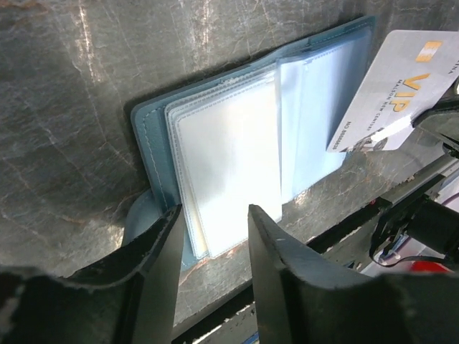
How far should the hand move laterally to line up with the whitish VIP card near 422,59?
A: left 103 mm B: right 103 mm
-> B: right 103 mm
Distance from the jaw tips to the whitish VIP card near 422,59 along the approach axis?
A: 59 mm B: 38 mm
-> A: 59 mm
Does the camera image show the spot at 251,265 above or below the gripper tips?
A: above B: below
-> B: below
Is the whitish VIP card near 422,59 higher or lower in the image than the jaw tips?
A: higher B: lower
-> A: higher
